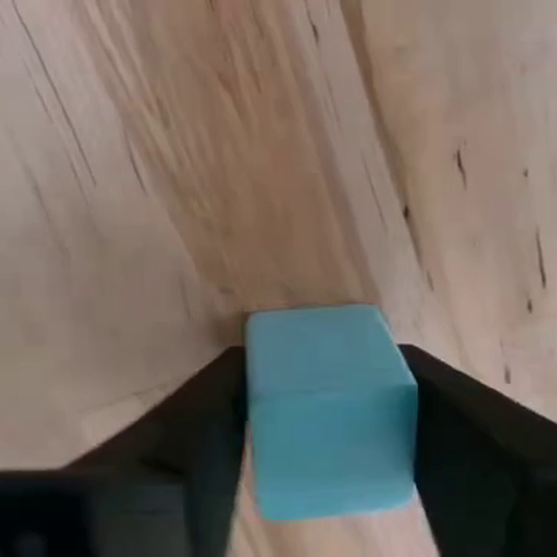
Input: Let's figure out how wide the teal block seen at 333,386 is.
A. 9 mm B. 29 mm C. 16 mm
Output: B
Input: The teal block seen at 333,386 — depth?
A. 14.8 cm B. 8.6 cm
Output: B
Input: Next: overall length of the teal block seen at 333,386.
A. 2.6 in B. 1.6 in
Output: B
